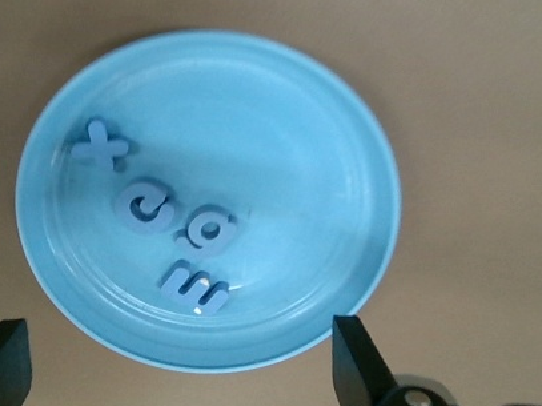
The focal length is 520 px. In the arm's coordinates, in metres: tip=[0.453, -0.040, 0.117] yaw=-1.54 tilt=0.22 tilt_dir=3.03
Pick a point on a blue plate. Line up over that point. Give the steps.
Blue plate: at (209, 197)
Where the gripper would land: (198, 175)
Offset right in the picture ≈ 0.006 m
Offset up in the picture ≈ -0.012 m
Picture right, in the arm's axes = (cos(yaw), sin(yaw)) = (cos(-1.54), sin(-1.54)) = (0.031, -1.000)
Picture up, in the arm's axes = (-sin(yaw), cos(yaw)) = (1.000, 0.031)
Move = offset right × picture right + offset up × picture up = 0.006 × (0.031, -1.000) + (-0.012) × (1.000, 0.031) = (-0.012, -0.006) m
Goal = tip + move = (0.453, -0.040) + (-0.012, -0.006) = (0.441, -0.046) m
Length of the move = √((-0.012)² + (-0.006)²) = 0.013 m
Lined up to begin with (within 0.02 m)? 0.013 < 0.02, so yes
